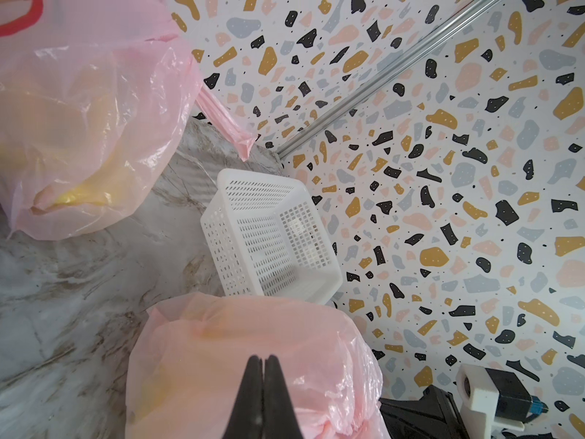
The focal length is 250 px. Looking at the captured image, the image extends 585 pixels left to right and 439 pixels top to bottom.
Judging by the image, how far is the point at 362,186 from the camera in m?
0.803

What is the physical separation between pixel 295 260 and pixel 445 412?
1.332 ft

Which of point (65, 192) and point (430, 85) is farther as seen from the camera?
point (430, 85)

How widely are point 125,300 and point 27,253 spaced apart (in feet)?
0.344

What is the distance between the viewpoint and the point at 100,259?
0.270 meters

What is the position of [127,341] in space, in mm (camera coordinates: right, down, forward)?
(-192, 133, 261)

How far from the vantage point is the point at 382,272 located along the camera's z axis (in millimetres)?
788

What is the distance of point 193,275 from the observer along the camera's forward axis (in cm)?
37.6

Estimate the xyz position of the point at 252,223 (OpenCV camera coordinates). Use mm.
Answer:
(-95, 10, 558)

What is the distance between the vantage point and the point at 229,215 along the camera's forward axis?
0.345m

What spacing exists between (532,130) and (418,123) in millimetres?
236

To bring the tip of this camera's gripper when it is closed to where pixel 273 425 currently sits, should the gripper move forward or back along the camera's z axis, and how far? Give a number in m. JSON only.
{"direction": "back", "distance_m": 0.032}

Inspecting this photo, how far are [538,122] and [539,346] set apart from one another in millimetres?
499

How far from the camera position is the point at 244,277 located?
0.358m

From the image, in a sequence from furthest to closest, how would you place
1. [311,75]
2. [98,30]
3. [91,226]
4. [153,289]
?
[311,75]
[153,289]
[91,226]
[98,30]

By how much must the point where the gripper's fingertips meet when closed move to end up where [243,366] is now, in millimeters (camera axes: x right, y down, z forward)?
(-20, 32, 54)

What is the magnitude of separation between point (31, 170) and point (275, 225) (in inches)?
19.61

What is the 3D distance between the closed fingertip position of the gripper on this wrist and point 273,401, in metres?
0.026

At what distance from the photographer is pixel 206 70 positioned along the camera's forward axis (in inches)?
18.94

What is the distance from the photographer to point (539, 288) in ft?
2.158

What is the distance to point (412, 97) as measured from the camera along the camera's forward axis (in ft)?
2.426

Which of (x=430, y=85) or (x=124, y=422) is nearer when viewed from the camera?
(x=124, y=422)

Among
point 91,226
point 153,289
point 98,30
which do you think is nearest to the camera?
point 98,30

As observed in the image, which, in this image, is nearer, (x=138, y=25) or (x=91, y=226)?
(x=138, y=25)

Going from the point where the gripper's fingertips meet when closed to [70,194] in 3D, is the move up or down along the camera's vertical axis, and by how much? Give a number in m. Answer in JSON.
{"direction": "up", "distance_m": 0.075}

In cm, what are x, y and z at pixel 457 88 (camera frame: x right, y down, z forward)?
(42.1, -31.5, 70.1)

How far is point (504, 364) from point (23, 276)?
0.974 metres
